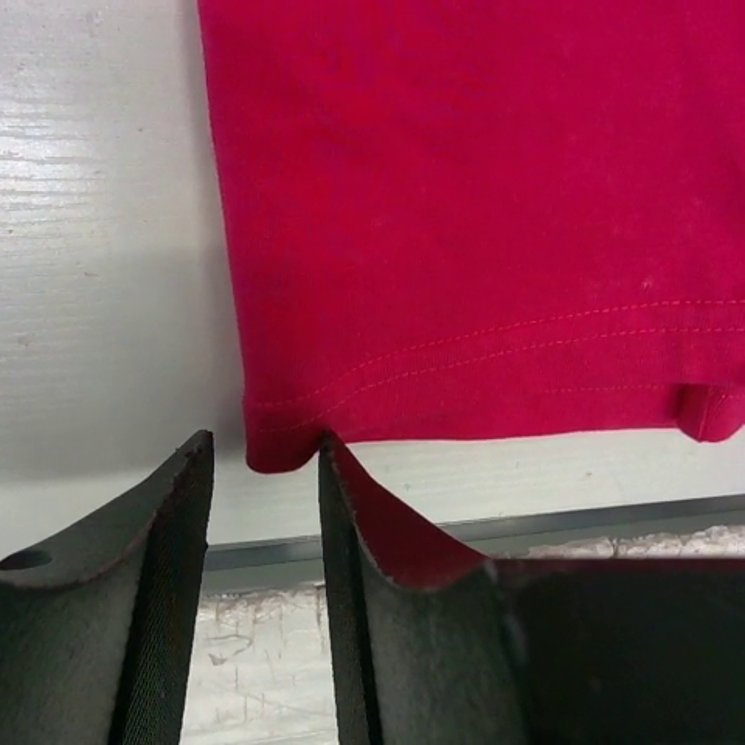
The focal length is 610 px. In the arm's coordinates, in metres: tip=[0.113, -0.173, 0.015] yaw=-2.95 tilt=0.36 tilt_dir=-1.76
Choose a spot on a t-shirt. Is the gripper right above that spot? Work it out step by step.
T-shirt: at (502, 208)
Going straight down, the gripper lands at: (256, 461)
Gap right in the image ≈ 0.054 m
Gap up in the image ≈ 0.063 m
Image right, in the arm's axes = (cos(yaw), sin(yaw)) = (cos(-2.95), sin(-2.95)) = (-0.982, -0.190)
Image up, in the arm's axes = (-sin(yaw), cos(yaw)) = (0.190, -0.982)
Move = gap right * image right + gap up * image up = 0.054 * (-0.982, -0.190) + 0.063 * (0.190, -0.982) = (-0.041, -0.072) m
New position = tip + move = (0.113, -0.173) + (-0.041, -0.072) = (0.072, -0.245) m
Distance to move = sqrt((-0.041)^2 + (-0.072)^2) = 0.083 m
Lined up (within 0.02 m)? 0.083 >= 0.02, so no
